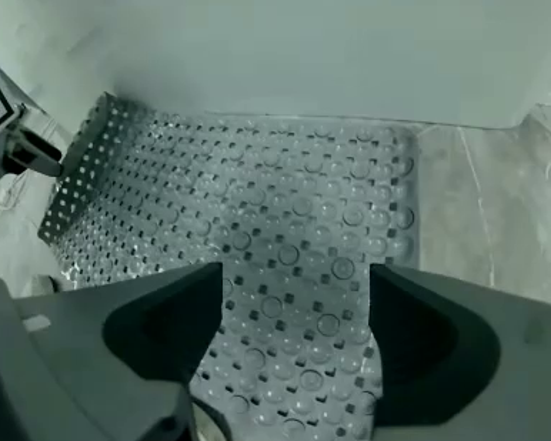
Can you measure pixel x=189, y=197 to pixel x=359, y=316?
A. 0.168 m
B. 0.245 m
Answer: B
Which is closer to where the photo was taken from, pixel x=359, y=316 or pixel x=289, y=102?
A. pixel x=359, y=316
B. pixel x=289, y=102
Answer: A
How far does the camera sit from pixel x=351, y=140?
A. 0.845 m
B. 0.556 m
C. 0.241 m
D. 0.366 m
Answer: C
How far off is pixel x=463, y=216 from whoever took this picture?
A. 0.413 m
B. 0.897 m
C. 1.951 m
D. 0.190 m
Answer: D
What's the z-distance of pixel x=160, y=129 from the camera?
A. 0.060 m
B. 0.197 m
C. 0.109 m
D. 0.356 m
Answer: D
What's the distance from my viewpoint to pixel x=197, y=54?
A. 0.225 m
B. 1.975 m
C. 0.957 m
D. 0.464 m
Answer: A
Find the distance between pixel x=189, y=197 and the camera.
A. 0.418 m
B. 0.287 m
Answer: B
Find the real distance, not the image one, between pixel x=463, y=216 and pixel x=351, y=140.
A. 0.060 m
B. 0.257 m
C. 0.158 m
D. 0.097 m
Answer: C
